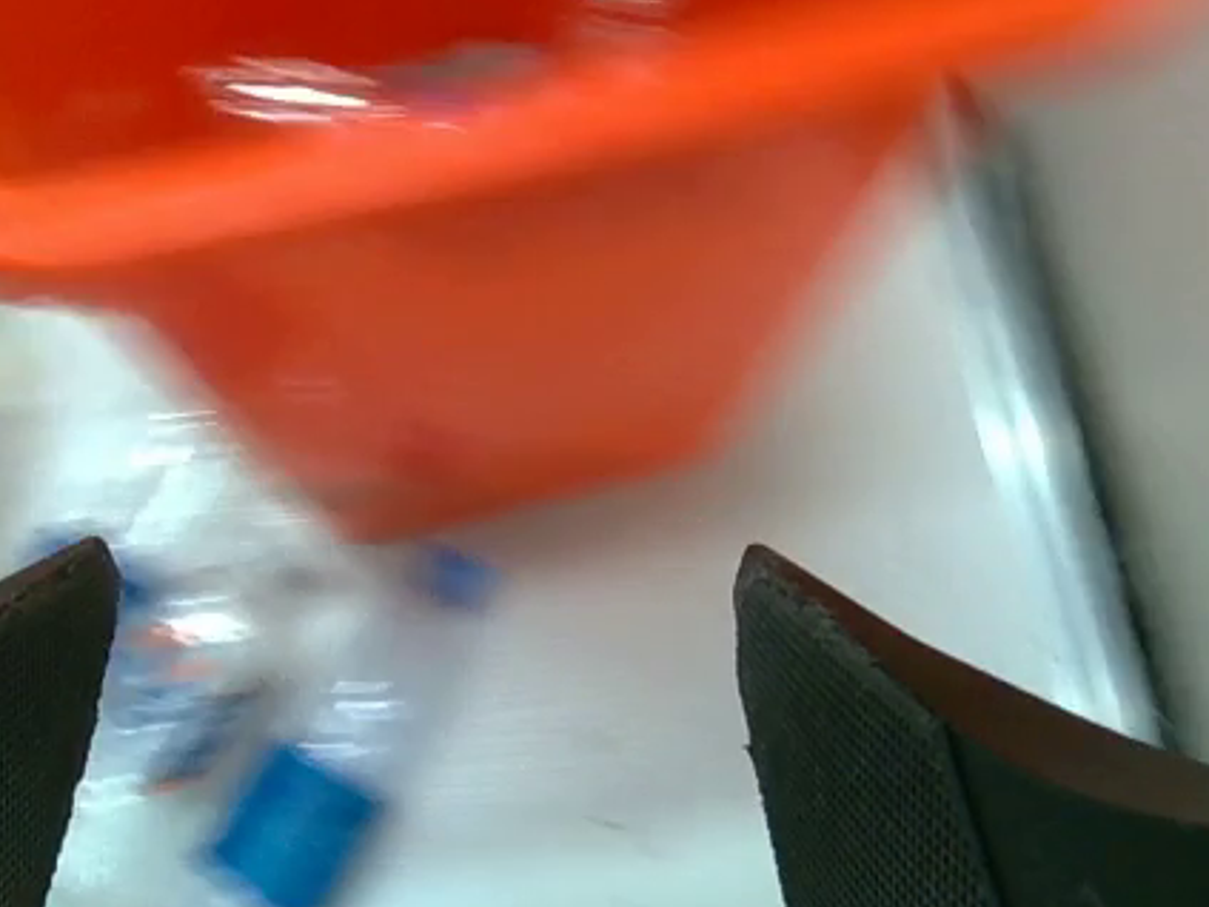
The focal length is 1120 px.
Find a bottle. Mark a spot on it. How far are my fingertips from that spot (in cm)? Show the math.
Where the fingertips would meet: at (421, 572), depth ~ 14.9 cm
Bottle: at (275, 865), depth ~ 49.6 cm
Forward = object depth - fingertip depth = 49.6 - 14.9 = 34.7 cm
Right of the fingertips ~ -8.0 cm
Down from the fingertips ~ 17.0 cm
Total distance = sqrt(forward**2 + right**2 + down**2) = sqrt(34.7**2 + (-8.0)**2 + 17.0**2) = 39.5 cm
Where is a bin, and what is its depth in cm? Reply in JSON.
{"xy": [514, 295], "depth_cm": 30.6}
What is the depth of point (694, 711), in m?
0.55
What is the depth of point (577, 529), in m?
0.58
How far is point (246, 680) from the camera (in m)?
0.57
